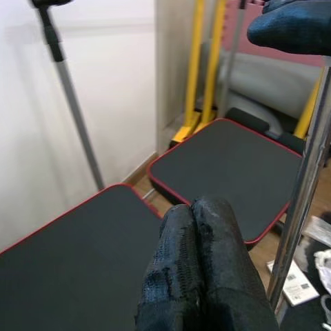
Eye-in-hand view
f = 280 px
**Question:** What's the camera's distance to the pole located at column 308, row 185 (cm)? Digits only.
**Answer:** 25.0

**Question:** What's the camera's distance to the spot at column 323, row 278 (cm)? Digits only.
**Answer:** 91.2

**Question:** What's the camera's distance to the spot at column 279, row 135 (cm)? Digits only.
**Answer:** 80.7

